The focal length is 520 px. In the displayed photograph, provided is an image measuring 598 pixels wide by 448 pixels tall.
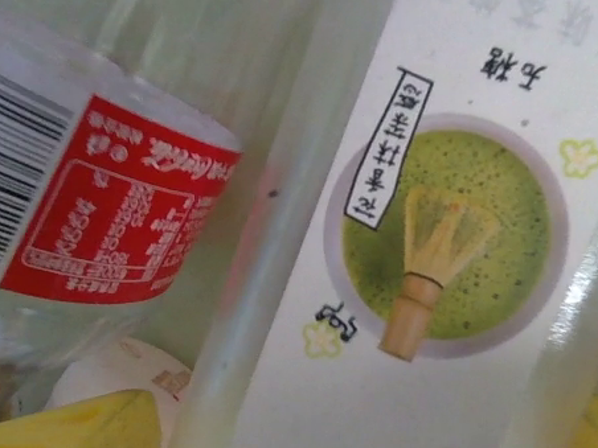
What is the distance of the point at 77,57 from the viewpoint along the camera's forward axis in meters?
0.075

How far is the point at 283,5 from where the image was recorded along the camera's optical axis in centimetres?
12.1

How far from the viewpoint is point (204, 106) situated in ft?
0.413

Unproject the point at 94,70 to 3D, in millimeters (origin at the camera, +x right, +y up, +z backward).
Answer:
(-29, 22, -76)

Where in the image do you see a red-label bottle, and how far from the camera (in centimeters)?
[78,208], 7.8 centimeters

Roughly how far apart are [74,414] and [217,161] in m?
0.046

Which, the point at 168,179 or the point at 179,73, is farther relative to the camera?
the point at 179,73

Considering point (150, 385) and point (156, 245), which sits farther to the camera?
point (150, 385)

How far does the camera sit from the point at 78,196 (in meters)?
0.077

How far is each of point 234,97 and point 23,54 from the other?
0.058 m

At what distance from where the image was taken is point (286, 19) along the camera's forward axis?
0.396 feet

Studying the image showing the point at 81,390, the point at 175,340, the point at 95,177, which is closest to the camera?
the point at 95,177

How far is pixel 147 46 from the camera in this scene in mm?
127

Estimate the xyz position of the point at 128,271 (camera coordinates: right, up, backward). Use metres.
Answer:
(-0.028, -0.008, -0.088)

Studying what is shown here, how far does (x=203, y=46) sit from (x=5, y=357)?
0.078 metres

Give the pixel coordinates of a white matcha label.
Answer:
(449, 235)

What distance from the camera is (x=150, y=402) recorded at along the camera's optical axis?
0.306 feet

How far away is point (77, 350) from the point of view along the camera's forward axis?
0.095m
